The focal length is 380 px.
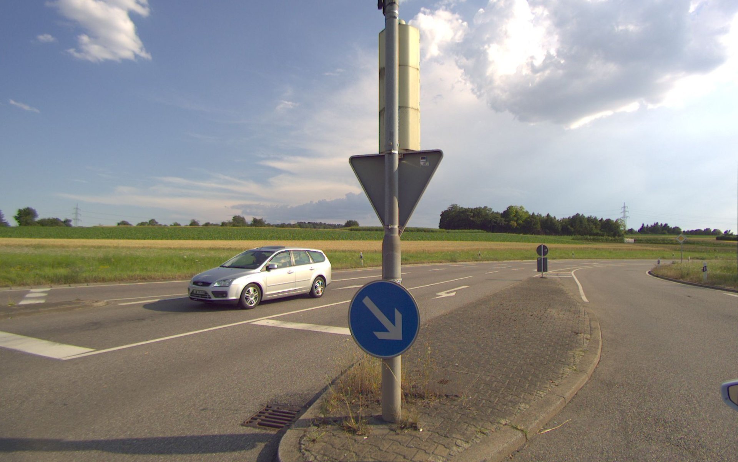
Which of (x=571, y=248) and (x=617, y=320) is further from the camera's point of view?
(x=571, y=248)

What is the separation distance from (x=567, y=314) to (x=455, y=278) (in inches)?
403

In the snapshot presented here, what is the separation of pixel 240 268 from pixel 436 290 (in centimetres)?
674

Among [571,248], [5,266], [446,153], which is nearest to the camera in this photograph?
[446,153]

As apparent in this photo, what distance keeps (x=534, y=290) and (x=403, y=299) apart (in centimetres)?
490

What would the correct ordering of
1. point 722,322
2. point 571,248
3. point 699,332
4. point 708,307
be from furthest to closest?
point 571,248, point 708,307, point 722,322, point 699,332

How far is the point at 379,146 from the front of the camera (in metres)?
3.44

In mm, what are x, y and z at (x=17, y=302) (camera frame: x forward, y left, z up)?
(8706, 8143, -1519)

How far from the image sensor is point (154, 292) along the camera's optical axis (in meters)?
11.4

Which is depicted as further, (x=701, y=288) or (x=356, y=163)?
(x=701, y=288)

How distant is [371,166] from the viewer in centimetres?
336

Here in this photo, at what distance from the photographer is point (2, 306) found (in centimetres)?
815

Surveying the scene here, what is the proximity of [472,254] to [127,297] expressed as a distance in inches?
1433

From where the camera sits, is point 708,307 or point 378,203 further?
point 708,307

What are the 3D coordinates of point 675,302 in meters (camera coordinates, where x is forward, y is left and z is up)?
(11.11, -8.93, -1.94)

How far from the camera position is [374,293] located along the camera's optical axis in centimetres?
1202

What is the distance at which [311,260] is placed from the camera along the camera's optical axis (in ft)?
37.8

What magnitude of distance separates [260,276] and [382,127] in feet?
22.3

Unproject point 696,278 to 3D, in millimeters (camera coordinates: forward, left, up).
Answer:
(18985, -16305, -2139)

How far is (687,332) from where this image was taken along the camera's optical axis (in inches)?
273

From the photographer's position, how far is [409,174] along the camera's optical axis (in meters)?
3.24

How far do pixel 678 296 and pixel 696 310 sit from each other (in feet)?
12.2

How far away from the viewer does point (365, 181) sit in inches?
132
